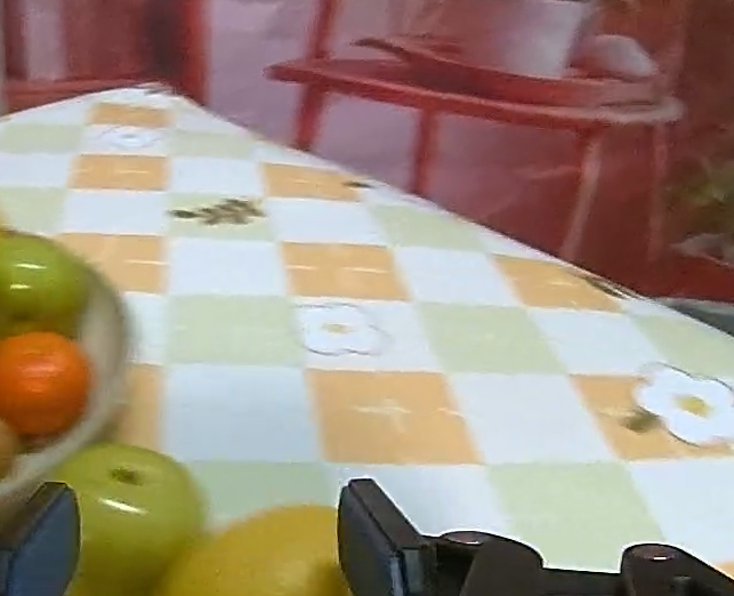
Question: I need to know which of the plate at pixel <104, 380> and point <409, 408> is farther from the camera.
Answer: point <409, 408>

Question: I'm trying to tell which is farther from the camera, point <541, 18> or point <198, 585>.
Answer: point <541, 18>

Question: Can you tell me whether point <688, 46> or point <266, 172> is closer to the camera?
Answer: point <266, 172>

